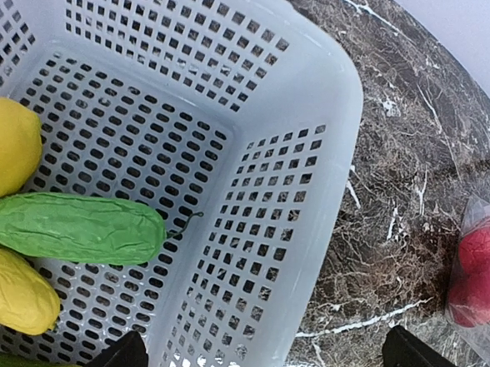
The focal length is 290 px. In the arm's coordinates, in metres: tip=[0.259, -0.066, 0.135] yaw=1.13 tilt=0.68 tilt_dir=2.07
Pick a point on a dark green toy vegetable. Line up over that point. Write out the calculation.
Dark green toy vegetable: at (43, 225)
Spot straight below the gripper: (215, 306)
Gap right in the picture ≈ -0.100 m
Gap up in the picture ≈ 0.045 m
Picture right, in the arm's axes = (cos(yaw), sin(yaw)) = (cos(1.13), sin(1.13)) = (0.427, 0.904)
Picture up, in the arm's axes = (-sin(yaw), cos(yaw)) = (-0.904, 0.427)
Move = gap right × picture right + gap up × picture up = -0.100 × (0.427, 0.904) + 0.045 × (-0.904, 0.427) = (-0.083, -0.071) m
New position = tip + move = (0.259, -0.066) + (-0.083, -0.071) = (0.176, -0.137) m
Length of the move = √((-0.083)² + (-0.071)²) = 0.109 m
Lined up already (within 0.02 m)? 0.109 ≥ 0.02, so no
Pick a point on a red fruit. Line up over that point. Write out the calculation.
Red fruit: at (487, 242)
Spot straight below the gripper: (215, 306)
Gap right in the picture ≈ 0.330 m
Gap up in the picture ≈ 0.014 m
Picture right, in the arm's axes = (cos(yaw), sin(yaw)) = (cos(1.13), sin(1.13)) = (0.427, 0.904)
Picture up, in the arm's axes = (-sin(yaw), cos(yaw)) = (-0.904, 0.427)
Move = gap right × picture right + gap up × picture up = 0.330 × (0.427, 0.904) + 0.014 × (-0.904, 0.427) = (0.128, 0.304) m
New position = tip + move = (0.259, -0.066) + (0.128, 0.304) = (0.387, 0.238) m
Length of the move = √(0.128² + 0.304²) = 0.330 m
Lined up already (within 0.02 m)? 0.330 ≥ 0.02, so no
